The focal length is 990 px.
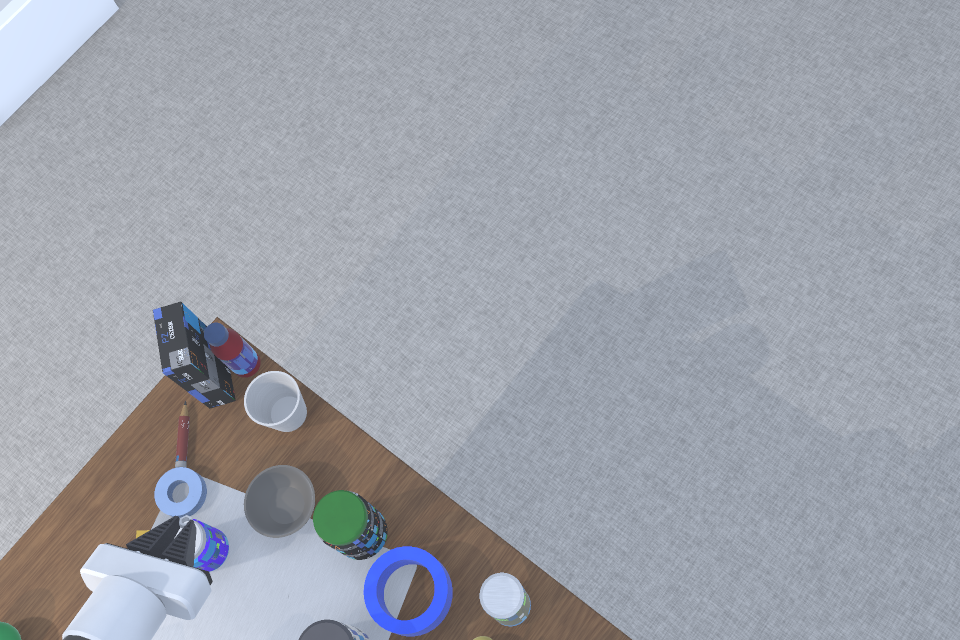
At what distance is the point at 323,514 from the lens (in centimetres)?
123.5

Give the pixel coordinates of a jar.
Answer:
[350,524]

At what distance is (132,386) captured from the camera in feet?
7.125

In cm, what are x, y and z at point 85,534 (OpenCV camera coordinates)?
(-55.5, 30.2, 139.5)

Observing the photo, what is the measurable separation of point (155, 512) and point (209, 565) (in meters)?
0.133

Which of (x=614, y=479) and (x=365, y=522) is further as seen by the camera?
(x=614, y=479)

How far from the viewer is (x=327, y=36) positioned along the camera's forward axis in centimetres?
245.3

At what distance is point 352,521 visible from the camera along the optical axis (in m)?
1.228

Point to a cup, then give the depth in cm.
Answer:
(275,401), 142.8 cm

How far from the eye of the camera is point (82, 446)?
213.4 cm

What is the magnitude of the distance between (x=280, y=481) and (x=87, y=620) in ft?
1.497

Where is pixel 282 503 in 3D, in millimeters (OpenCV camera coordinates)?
(-274, 255, 1374)

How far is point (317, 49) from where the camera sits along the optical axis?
244.2 cm

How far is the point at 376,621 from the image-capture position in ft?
4.134

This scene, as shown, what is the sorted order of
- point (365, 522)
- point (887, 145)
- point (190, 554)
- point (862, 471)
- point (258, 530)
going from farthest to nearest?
point (887, 145), point (862, 471), point (258, 530), point (365, 522), point (190, 554)

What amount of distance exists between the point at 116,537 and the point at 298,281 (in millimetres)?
924

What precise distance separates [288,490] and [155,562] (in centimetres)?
38.3

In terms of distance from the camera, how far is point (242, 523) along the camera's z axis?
1375 millimetres

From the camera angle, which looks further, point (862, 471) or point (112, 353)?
point (112, 353)
